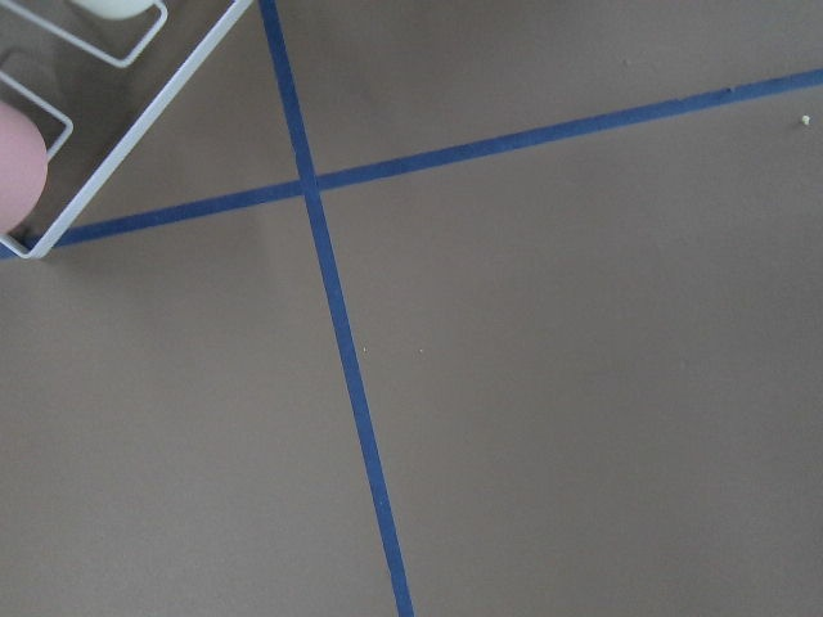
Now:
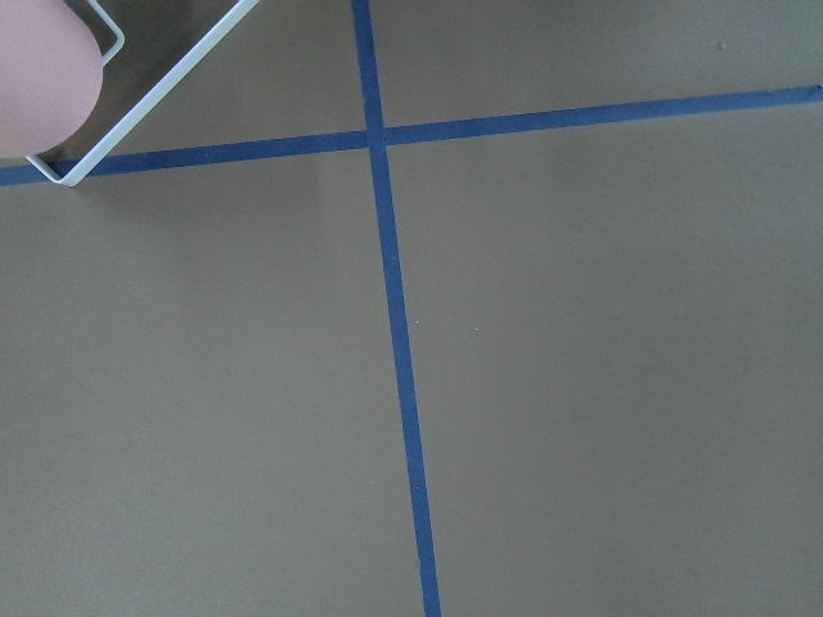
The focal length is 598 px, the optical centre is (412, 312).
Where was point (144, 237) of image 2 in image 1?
[109, 297]
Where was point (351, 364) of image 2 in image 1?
[308, 395]
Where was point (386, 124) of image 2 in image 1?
[317, 171]
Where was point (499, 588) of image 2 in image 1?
[469, 592]
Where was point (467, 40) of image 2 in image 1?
[384, 86]
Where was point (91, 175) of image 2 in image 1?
[57, 246]
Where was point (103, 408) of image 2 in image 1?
[88, 454]
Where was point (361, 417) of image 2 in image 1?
[323, 442]
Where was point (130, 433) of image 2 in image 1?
[115, 475]
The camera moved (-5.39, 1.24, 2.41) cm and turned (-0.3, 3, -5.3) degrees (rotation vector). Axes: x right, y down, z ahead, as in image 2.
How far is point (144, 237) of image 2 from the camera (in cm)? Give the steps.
Same point in image 1: (109, 297)
Lens distortion: small
Corrected for the turn = (109, 297) rotated by (0.3, -3, 5.3) degrees = (71, 263)
Shift in x = 71 − 144 = -73 px
Pixels from centre = 71 − 412 = -341 px
Depth = (focal length × move right − pixels from centre × move ahead) / shift = (598 × (-5.39) − (-341) × 2.41) / (-73) = (-3223.22 − (-821.81)) / (-73) = -2401.41 / (-73) = 32.9 cm
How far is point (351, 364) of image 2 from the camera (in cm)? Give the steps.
Same point in image 1: (308, 395)
Lens distortion: small
Corrected for the turn = (308, 395) rotated by (0.3, -3, 5.3) degrees = (268, 381)
Shift in x = 268 − 351 = -83 px
Pixels from centre = 268 − 412 = -144 px
Depth = (focal length × move right − pixels from centre × move ahead) / shift = (598 × (-5.39) − (-144) × 2.41) / (-83) = (-3223.22 − (-347.04)) / (-83) = -2876.18 / (-83) = 34.7 cm
